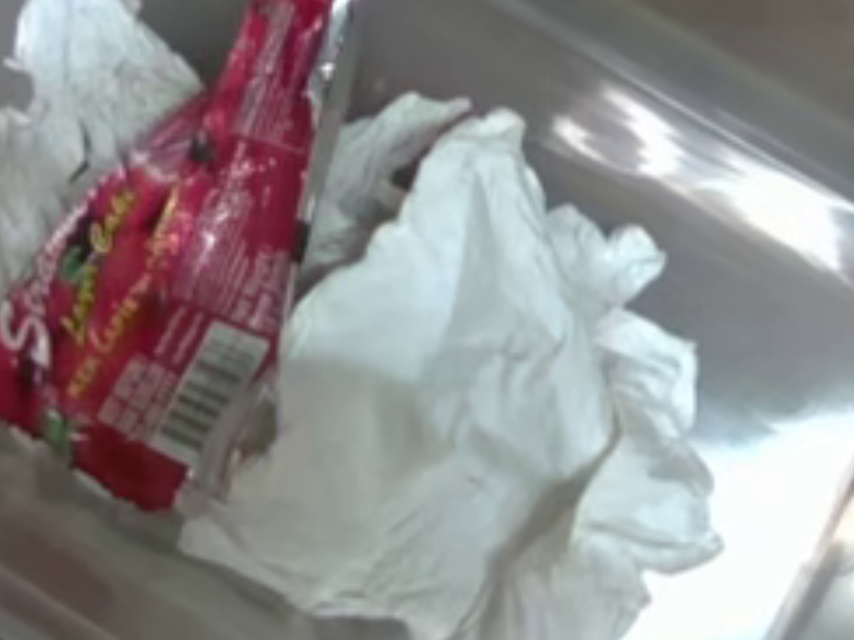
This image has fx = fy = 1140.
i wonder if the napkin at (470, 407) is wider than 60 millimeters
Yes.
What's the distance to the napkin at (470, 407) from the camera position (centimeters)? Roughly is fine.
Maybe 27 centimeters.
